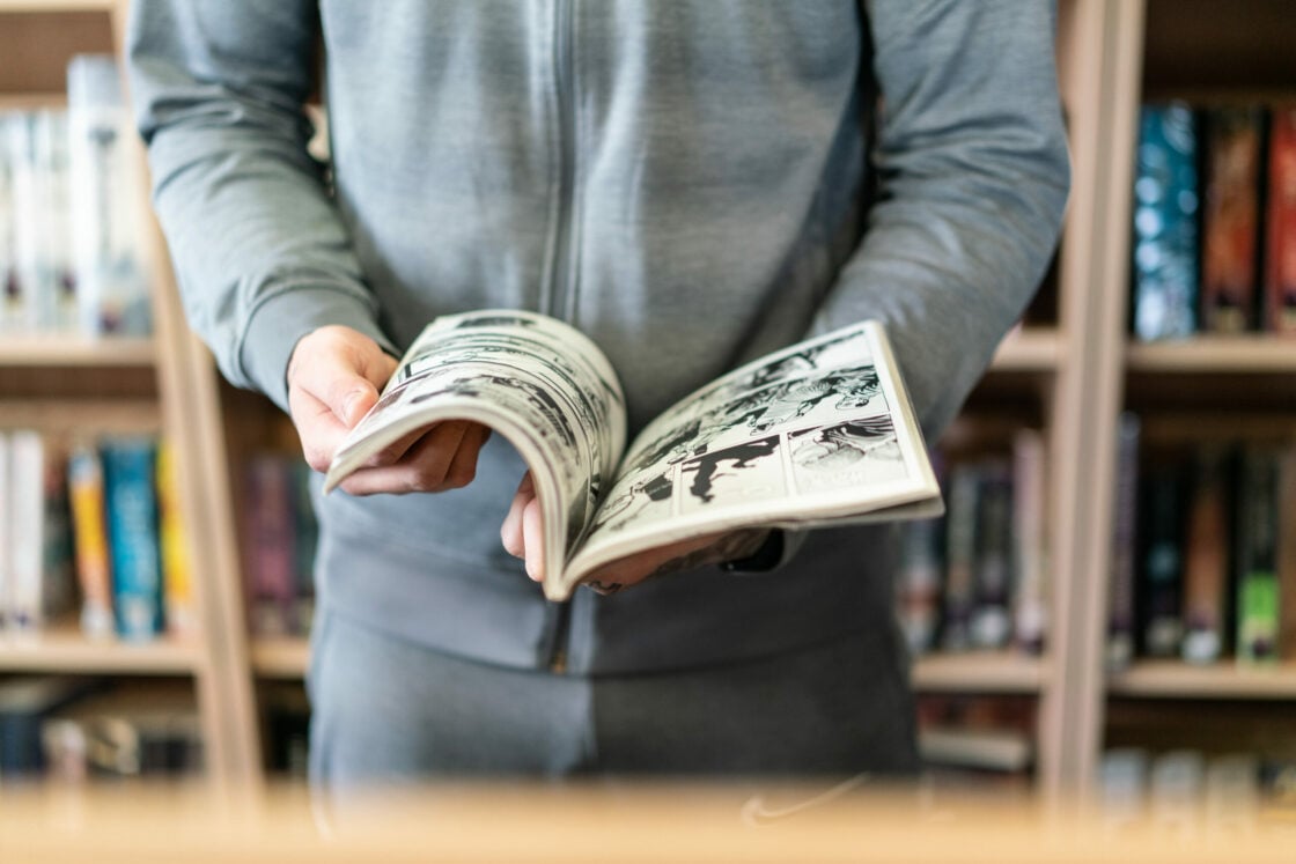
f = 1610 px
Query: How far does the surface at (425, 153) lie from the point of view of this shot in millimeters? A rough figure will do.
Result: 866 mm
Query: Would the colorful book spine at (1123, 549) be more than 1000 mm from the camera in this shot? Reply YES or NO.
Result: YES
Query: distance from the book spine at (104, 202) to the surface at (367, 543) in millimeters? A rough figure will do.
Result: 699 mm
Query: Estimate the distance from the camera to the open book at (687, 455). [millimeters] A rough figure will do.
Result: 746 mm
Query: Report the depth value at the dark gray sweatpants. [millimeters] A rough figure will do.
Result: 875 mm
Query: How far from the camera would you say the surface at (632, 122) is in millimeters? A rough figure will do.
Result: 847 mm
Query: Could you figure out which of the book spine at (104, 202) and the surface at (920, 373) is farther away?
Result: the book spine at (104, 202)
Query: What depth does the camera see the surface at (367, 543) at in millimeters? A rough figure will do.
Result: 915 mm
